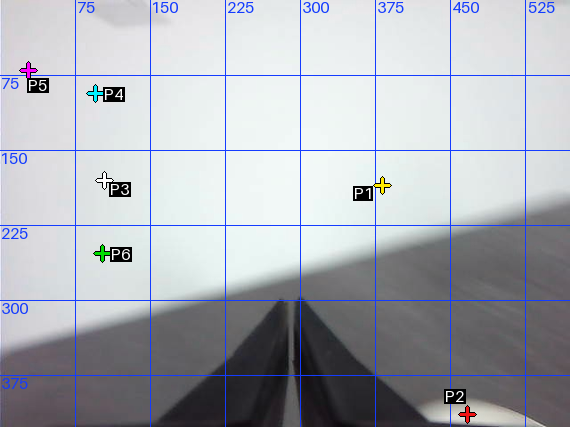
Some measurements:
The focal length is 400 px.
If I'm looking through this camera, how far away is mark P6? 65.7 cm
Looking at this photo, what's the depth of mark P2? 45.4 cm
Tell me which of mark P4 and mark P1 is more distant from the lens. mark P1
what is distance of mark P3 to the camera 62.7 cm
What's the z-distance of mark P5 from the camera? 55.5 cm
